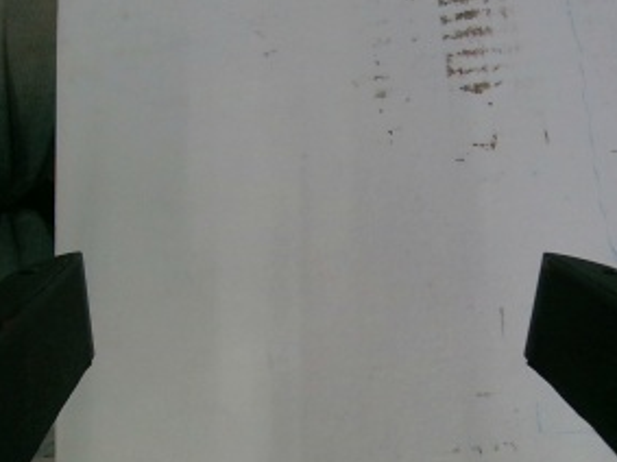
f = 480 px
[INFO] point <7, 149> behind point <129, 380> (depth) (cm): 16.5
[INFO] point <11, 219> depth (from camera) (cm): 40.0
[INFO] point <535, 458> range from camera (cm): 24.9
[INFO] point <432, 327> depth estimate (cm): 25.5
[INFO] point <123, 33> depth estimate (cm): 26.7
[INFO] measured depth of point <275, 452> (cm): 23.8
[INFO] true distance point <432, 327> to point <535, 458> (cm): 8.3
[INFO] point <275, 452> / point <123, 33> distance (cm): 24.6
